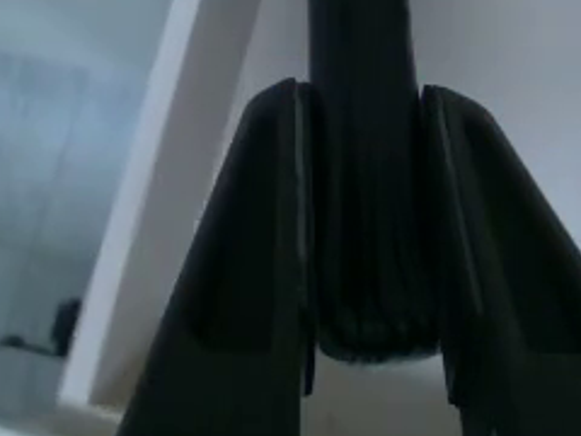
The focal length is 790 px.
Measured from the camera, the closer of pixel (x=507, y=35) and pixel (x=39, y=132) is pixel (x=507, y=35).
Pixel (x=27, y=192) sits 42.0 inches from the camera.
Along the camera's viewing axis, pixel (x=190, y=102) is 21.8 inches out.
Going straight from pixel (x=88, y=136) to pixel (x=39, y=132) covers 2.7 inches.
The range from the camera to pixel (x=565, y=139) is 22.7 inches.
